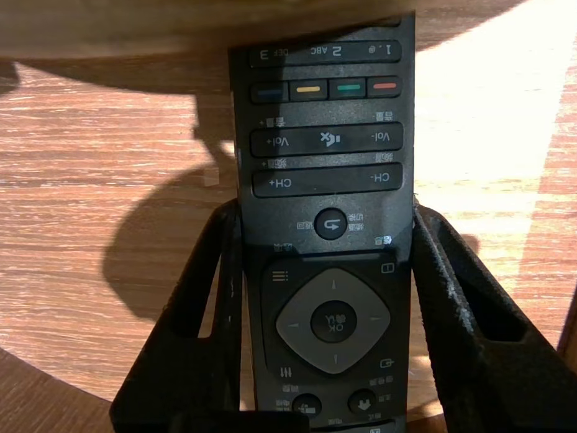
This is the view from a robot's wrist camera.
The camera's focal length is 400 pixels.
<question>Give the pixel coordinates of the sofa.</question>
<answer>Not in frame</answer>
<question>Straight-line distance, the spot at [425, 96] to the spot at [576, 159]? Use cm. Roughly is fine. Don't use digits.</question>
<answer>Five centimetres</answer>
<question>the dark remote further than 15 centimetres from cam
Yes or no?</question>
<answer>No</answer>
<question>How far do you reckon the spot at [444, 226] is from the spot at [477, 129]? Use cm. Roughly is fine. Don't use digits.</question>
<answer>Six centimetres</answer>
